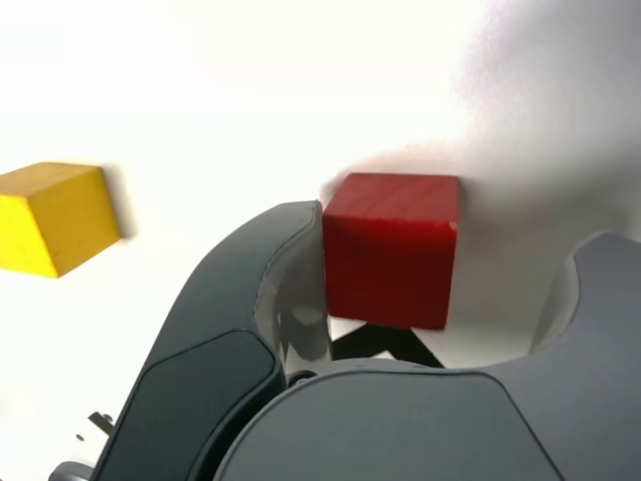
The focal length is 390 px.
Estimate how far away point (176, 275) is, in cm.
21.0
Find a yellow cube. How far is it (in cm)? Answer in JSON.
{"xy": [56, 212], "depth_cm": 17.0}
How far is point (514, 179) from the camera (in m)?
0.137
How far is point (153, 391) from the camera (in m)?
0.066
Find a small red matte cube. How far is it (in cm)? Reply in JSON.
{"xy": [391, 224], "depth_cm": 11.1}
